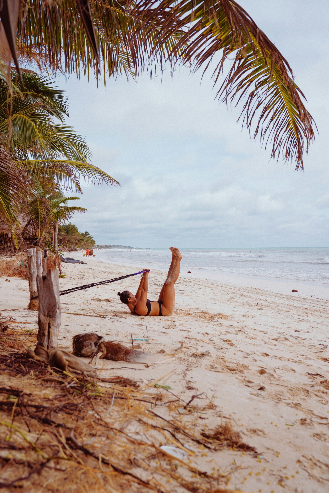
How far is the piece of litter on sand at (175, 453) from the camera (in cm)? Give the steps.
Opposite edges: (161, 445), (187, 458)
Physical span ≈ 16.2 cm
Span in the image = √((187 − 161)² + (458 − 445)²) = 29 px
Focal length ≈ 260 px
Depth = focal length × physical span / span in the image = 260 × 16.2 / 29 = 145.2 cm
